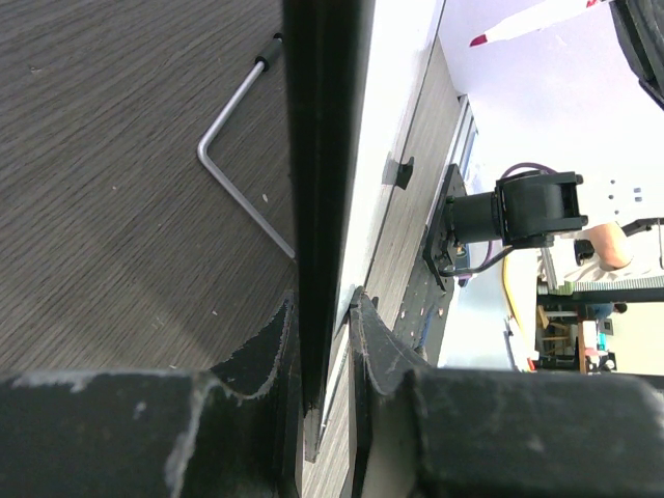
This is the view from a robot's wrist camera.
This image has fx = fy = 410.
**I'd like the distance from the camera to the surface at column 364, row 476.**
7.2 centimetres

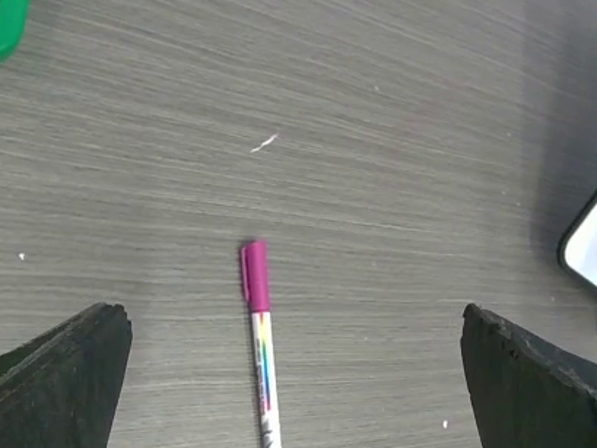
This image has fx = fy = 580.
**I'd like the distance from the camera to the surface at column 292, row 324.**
35.6 centimetres

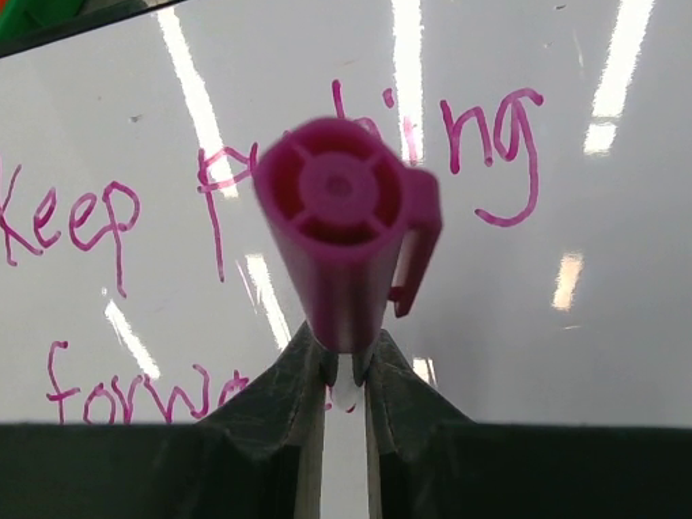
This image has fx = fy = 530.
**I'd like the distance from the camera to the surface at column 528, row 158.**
16.5 centimetres

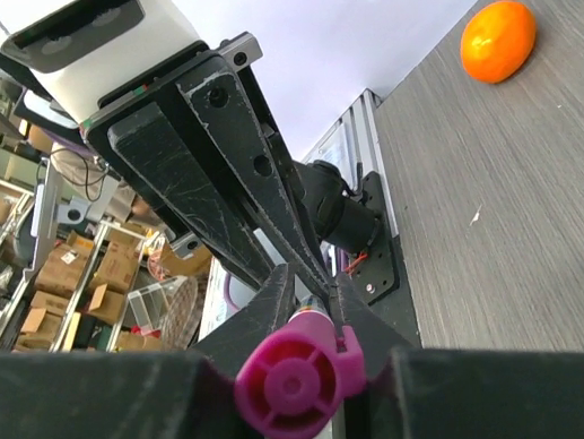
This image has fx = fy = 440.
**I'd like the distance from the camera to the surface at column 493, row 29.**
44.1 centimetres

